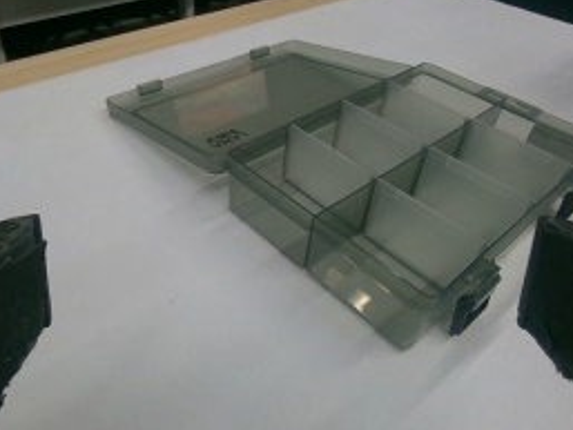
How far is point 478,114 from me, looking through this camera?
35.3 centimeters.
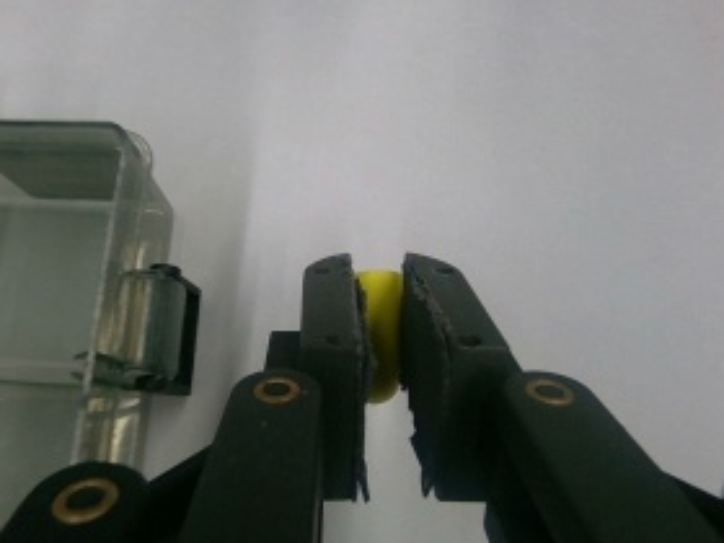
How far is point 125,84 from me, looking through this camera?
16.4 centimeters.
